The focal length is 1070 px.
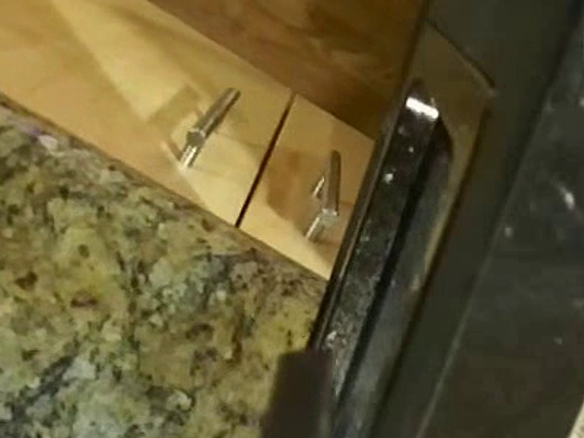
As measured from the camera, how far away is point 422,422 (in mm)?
198

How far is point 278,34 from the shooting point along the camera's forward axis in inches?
51.56

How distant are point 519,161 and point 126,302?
0.336 m

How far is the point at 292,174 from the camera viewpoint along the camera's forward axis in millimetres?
790

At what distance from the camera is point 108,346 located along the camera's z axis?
1.654 ft

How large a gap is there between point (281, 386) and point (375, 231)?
0.272m

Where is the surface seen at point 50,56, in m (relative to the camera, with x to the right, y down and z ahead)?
(-0.157, -0.107, 0.747)

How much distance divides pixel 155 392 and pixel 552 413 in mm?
335

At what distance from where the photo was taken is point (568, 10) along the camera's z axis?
0.182 metres

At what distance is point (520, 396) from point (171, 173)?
42.8cm

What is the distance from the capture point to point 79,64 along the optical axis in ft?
2.506

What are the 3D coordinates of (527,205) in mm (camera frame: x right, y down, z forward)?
(42, -3, 187)

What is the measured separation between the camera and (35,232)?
493 millimetres

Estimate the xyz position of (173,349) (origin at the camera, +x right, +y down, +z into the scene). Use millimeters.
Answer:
(-54, 61, 503)

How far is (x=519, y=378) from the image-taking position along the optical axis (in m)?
0.194

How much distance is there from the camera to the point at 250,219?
596 millimetres
